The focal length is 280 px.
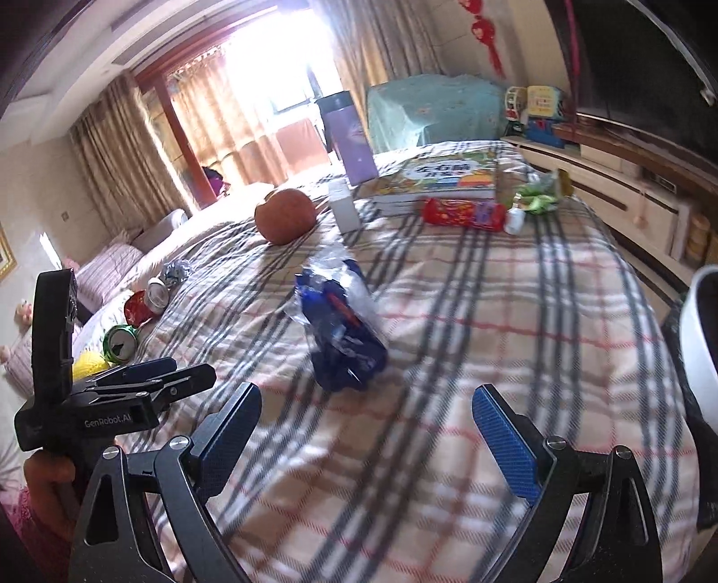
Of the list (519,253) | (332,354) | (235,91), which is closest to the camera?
(332,354)

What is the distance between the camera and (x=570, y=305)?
0.15 meters

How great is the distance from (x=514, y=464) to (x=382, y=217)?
1.087 feet

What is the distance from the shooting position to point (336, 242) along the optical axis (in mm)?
331

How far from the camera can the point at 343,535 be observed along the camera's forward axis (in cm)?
10.4

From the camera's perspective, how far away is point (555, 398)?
117 mm

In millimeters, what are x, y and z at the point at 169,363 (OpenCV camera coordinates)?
(-192, 55, 218)

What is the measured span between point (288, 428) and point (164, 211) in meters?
2.73

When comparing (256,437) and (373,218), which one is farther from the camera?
(373,218)

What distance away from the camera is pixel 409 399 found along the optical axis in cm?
15.3

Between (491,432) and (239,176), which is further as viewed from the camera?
(239,176)

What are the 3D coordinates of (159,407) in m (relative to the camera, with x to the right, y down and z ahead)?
(-0.109, 0.053, 0.110)

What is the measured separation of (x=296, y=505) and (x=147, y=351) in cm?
31.5

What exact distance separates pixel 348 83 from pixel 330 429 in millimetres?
2460

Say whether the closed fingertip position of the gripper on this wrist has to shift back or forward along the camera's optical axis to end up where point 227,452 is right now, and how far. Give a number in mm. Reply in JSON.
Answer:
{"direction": "back", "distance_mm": 55}

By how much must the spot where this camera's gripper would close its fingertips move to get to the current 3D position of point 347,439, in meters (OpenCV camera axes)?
(-0.011, 0.038, 0.016)

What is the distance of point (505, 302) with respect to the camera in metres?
0.17

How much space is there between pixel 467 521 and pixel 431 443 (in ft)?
0.16

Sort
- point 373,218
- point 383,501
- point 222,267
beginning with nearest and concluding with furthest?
point 383,501 → point 373,218 → point 222,267

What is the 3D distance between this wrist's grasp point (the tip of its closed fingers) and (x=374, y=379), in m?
0.04

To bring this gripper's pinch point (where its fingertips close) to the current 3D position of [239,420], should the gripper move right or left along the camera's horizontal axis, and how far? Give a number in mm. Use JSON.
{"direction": "left", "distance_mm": 46}

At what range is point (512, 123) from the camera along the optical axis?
118.9cm

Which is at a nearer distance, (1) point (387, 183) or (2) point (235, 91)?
(1) point (387, 183)

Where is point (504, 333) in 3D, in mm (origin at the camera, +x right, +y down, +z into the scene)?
(90, 16, 161)

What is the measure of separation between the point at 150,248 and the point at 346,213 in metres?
2.40

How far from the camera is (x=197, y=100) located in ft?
7.53

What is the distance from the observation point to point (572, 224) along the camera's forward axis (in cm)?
21.3
